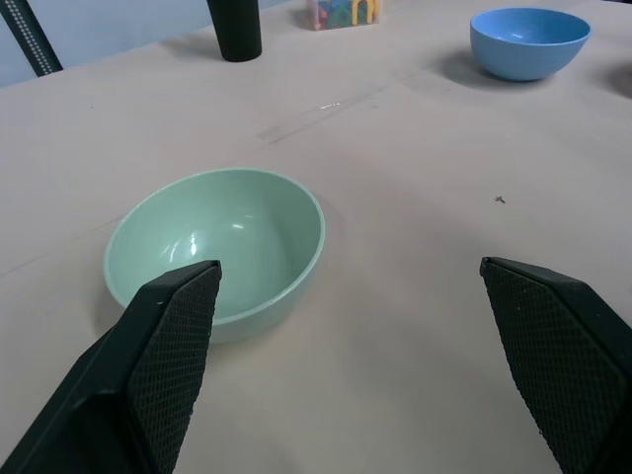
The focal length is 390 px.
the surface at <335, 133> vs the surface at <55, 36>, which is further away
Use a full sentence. Of the surface at <335, 133> and the surface at <55, 36>, the camera is farther from the surface at <55, 36>.
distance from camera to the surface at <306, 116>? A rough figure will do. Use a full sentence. In this image, the depth of the surface at <306, 116> is roughly 45 centimeters.
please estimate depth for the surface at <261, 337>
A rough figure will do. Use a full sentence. The surface at <261, 337> lies at roughly 24 centimeters from the camera.
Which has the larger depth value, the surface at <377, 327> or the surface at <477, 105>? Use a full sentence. Of the surface at <377, 327> and the surface at <477, 105>, the one with the larger depth is the surface at <477, 105>.
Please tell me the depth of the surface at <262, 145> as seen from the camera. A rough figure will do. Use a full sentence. The camera sees the surface at <262, 145> at a depth of 41 centimeters.
